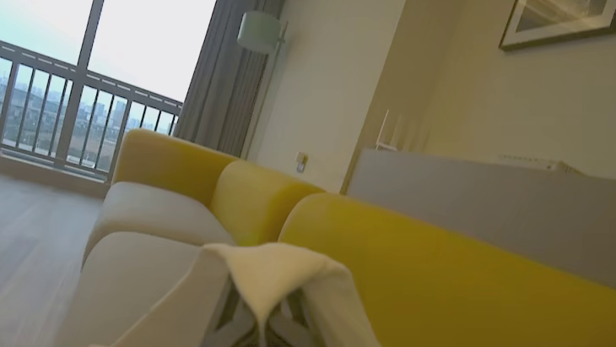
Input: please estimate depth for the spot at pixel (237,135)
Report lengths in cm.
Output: Somewhere near 347.2 centimetres.
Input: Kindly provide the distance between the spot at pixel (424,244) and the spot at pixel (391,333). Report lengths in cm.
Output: It's about 20.0 centimetres.
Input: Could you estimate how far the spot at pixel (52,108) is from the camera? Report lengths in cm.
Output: Maybe 303.3 centimetres.
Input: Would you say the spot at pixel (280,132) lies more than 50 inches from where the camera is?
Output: Yes.
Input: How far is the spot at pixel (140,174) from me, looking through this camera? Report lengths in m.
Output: 2.380 metres, roughly.
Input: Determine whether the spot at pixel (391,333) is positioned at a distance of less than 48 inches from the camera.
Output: Yes.
